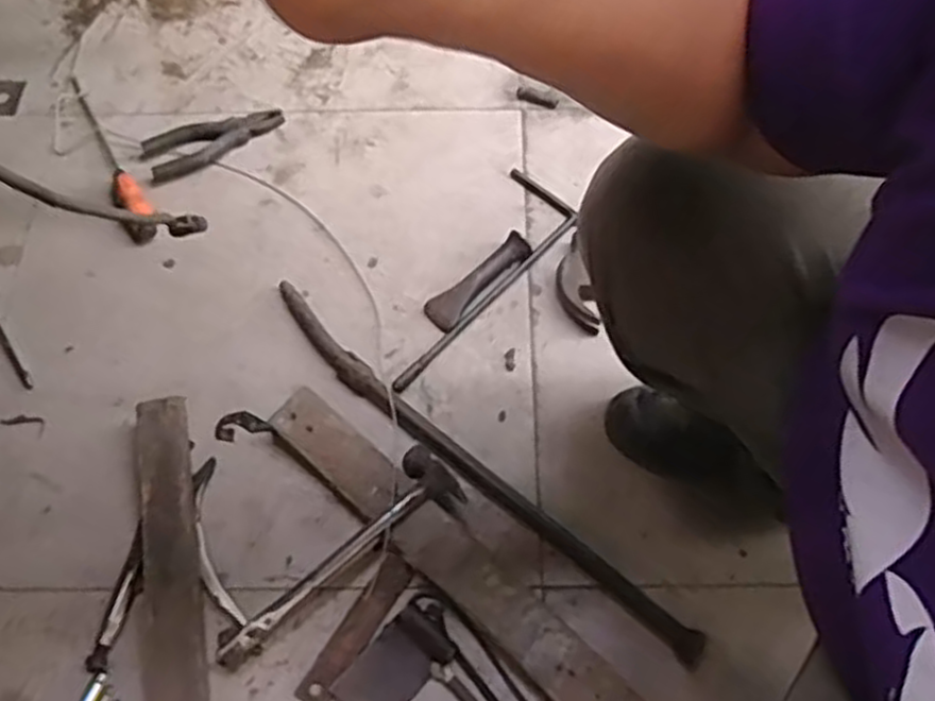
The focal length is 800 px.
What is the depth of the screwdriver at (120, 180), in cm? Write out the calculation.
Edge pixels: (74, 74), (144, 244)
Physical size parallel to the image plane ≈ 22.8 cm
Size in the image = √((144 − 74)² + (244 − 74)²) = 184 px
Depth = focal length × physical size ÷ size in the image = 800 × 22.8 ÷ 184 = 99.1 cm
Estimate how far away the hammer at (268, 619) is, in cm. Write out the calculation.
Edge pixels: (216, 656), (458, 481)
Physical size parallel to the image plane ≈ 28.3 cm
Size in the image = √((458 − 216)² + (656 − 481)²) = 299 px
Depth = focal length × physical size ÷ size in the image = 800 × 28.3 ÷ 299 = 75.7 cm
